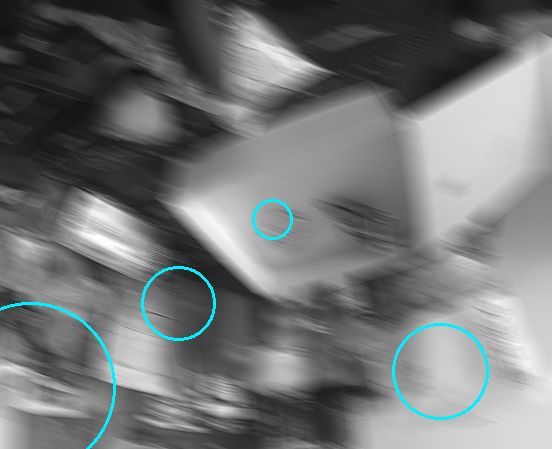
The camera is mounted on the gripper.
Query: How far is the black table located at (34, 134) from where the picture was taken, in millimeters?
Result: 301
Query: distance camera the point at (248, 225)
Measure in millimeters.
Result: 423
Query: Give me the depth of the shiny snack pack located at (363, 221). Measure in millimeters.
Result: 348
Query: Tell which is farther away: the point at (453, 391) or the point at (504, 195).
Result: point at (504, 195)
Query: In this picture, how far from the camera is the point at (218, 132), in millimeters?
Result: 318
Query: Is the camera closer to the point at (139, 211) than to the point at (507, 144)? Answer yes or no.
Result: No.
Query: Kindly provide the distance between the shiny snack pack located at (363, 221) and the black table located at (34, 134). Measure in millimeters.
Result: 390
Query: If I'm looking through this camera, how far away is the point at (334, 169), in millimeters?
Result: 355
